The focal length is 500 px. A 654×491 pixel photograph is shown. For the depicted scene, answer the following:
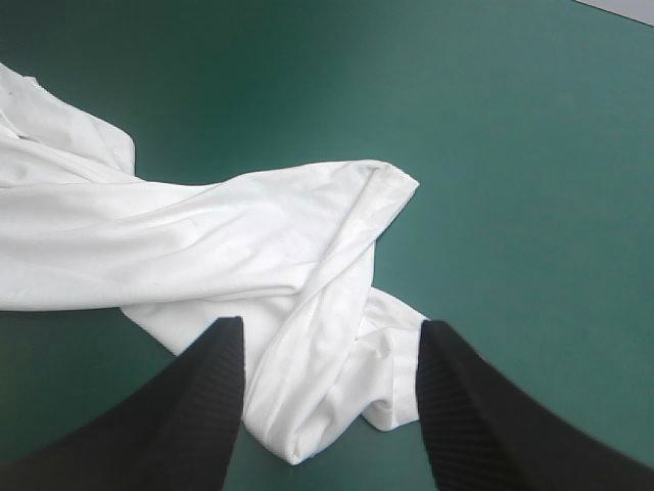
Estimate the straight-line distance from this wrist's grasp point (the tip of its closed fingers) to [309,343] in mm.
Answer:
251

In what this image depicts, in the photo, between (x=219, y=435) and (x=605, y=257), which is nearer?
(x=219, y=435)

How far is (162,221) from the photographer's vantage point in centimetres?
38.4

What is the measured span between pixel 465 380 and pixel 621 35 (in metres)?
0.555

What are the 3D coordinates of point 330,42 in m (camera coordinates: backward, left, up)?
(-0.489, -0.004, 0.173)

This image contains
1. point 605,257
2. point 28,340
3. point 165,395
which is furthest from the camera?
point 605,257

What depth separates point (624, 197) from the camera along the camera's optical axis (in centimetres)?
43.8

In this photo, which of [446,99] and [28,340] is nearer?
[28,340]

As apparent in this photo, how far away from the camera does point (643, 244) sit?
42.0cm

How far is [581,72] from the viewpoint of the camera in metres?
0.495

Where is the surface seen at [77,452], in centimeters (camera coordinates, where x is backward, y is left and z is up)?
(-6.7, 3.3, -3.0)

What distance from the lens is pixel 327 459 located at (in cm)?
34.0

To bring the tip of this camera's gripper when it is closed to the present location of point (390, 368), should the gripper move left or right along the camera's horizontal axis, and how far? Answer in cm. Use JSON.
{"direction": "right", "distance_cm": 4.4}

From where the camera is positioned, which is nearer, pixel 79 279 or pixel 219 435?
pixel 219 435

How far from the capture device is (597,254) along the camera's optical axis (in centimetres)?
41.4

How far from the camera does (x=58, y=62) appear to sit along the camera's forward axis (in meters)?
0.453

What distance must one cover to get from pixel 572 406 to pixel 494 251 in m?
0.124

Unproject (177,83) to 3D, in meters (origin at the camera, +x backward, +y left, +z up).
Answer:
(-0.455, 0.134, 0.124)

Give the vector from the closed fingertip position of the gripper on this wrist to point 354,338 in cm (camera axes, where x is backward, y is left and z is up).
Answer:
(-24.6, -1.9, -5.3)

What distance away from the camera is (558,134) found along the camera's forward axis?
1.515 ft

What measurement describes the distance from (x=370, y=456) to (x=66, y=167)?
0.304 meters

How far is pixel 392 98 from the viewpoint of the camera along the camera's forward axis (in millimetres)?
466

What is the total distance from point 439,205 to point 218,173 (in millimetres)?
187

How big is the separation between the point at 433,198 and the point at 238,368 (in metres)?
0.335

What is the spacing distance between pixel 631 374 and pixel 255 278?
0.286 metres

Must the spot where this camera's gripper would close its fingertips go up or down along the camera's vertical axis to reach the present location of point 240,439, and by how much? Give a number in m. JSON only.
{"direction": "down", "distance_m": 0.114}

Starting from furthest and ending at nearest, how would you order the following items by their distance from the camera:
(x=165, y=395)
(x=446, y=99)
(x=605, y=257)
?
(x=446, y=99) > (x=605, y=257) > (x=165, y=395)
